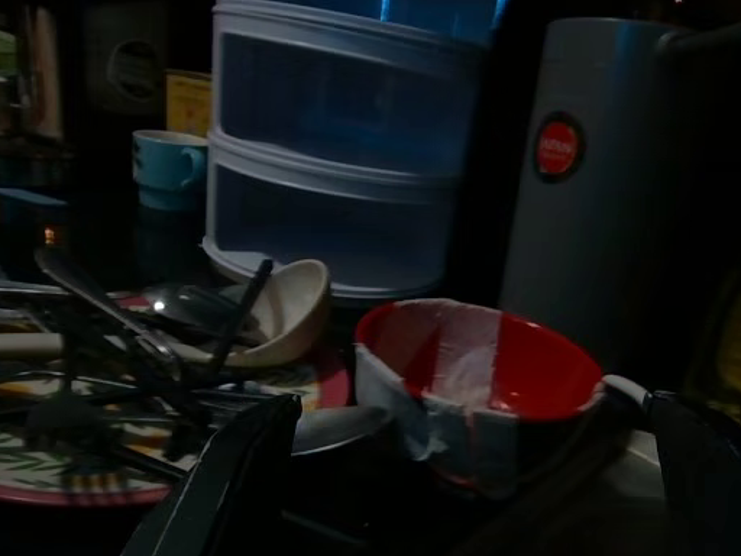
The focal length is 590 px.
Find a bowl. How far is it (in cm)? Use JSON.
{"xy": [487, 388], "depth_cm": 35.5}
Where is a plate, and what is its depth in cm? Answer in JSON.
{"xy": [3, 471], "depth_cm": 22.5}
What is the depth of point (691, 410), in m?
0.096
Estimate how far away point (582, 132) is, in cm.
39.7
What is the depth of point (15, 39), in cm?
70.3
